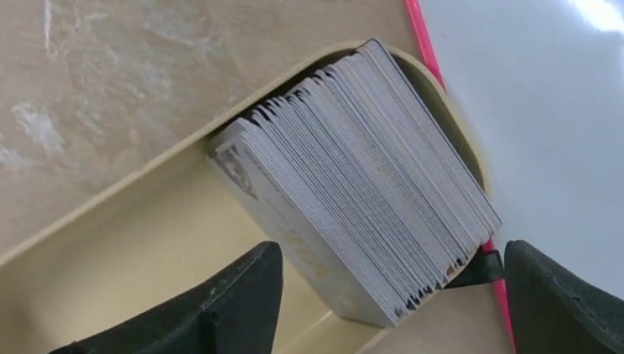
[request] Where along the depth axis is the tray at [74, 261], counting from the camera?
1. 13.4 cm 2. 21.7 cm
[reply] 2. 21.7 cm
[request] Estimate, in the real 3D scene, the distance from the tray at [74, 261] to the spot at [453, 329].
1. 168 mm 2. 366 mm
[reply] 1. 168 mm
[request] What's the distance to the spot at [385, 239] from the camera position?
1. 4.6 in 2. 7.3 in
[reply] 2. 7.3 in
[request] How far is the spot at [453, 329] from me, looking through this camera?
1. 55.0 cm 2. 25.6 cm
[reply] 2. 25.6 cm
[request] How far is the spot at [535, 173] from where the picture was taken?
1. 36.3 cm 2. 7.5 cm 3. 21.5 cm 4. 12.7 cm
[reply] 3. 21.5 cm
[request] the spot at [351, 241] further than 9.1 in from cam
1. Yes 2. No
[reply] 2. No
